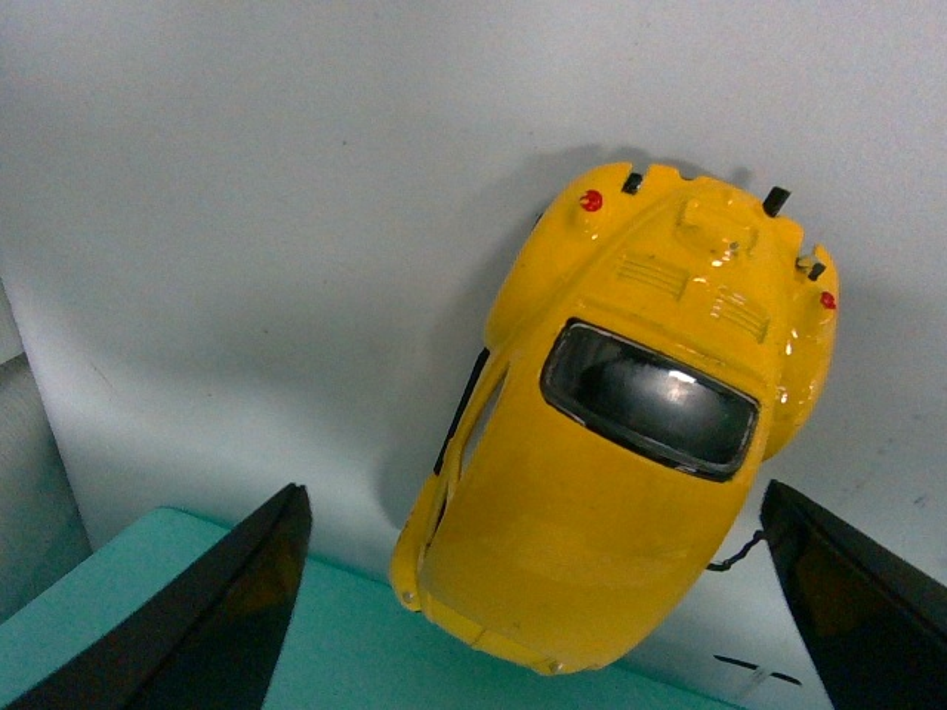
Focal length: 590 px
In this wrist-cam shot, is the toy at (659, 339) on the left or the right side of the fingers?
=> It's right for the toy at (659, 339).
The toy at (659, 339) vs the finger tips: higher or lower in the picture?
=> The toy at (659, 339) is higher in the picture.
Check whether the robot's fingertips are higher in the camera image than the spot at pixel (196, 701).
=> Yes.
